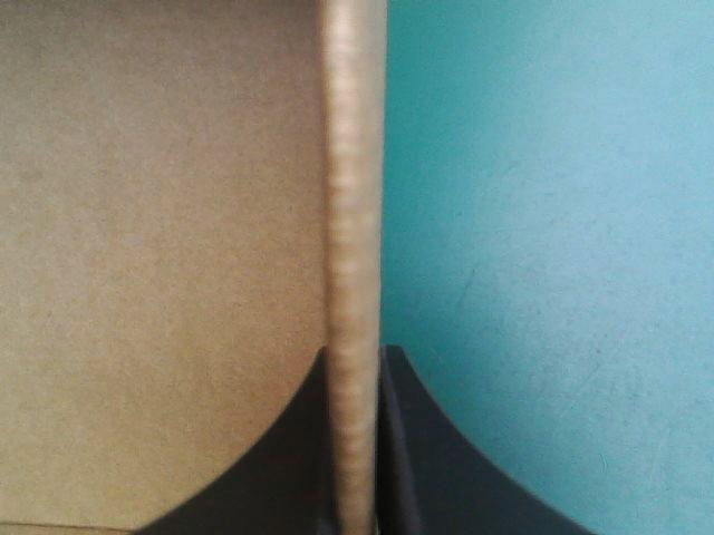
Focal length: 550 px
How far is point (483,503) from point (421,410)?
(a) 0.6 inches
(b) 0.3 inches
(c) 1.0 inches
c
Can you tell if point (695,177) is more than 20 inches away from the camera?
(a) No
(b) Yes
a
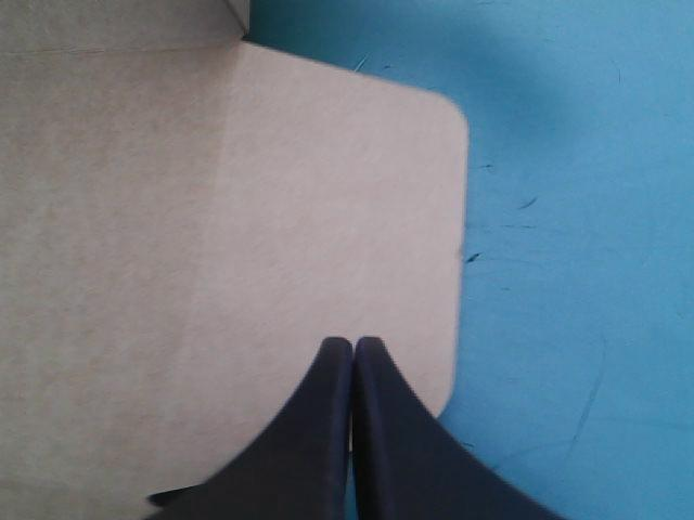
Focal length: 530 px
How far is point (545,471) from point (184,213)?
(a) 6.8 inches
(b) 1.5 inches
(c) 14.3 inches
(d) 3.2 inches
a
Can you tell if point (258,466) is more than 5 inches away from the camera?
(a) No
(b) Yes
a
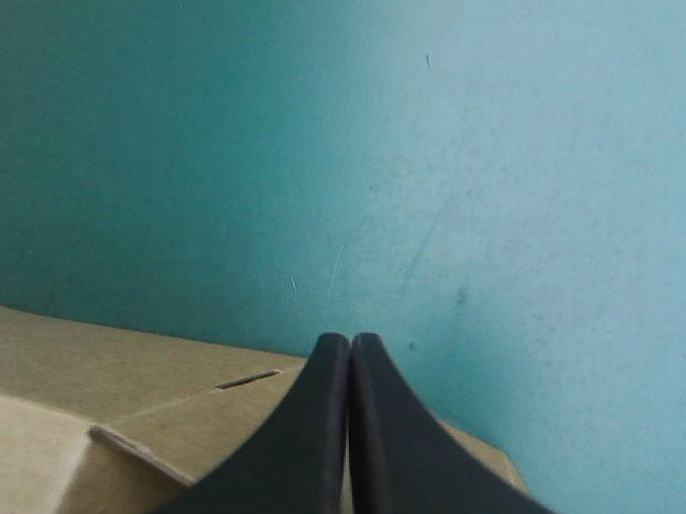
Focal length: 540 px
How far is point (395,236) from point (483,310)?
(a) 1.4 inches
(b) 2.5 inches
b
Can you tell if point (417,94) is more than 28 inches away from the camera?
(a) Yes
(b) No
b
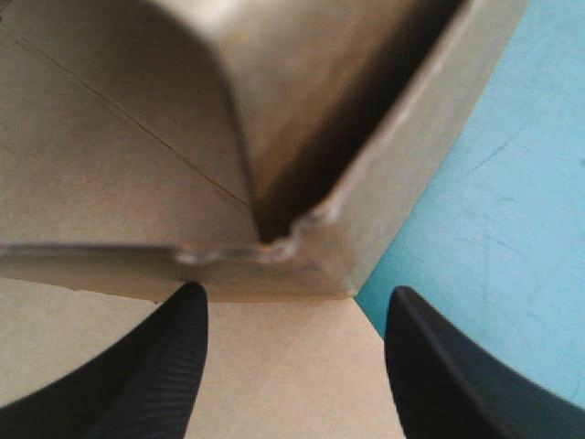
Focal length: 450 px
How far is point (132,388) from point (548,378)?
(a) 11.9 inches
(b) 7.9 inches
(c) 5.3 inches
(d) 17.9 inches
b
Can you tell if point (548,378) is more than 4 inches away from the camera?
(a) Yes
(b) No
a
